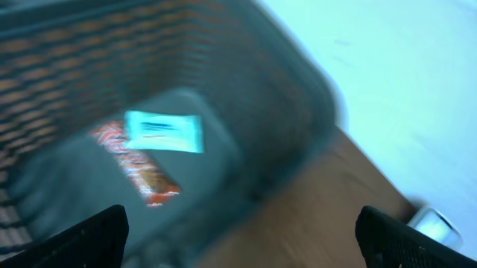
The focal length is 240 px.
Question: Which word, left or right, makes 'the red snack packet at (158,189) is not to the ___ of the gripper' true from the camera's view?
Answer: Right.

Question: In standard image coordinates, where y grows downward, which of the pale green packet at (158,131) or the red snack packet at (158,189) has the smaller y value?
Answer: The pale green packet.

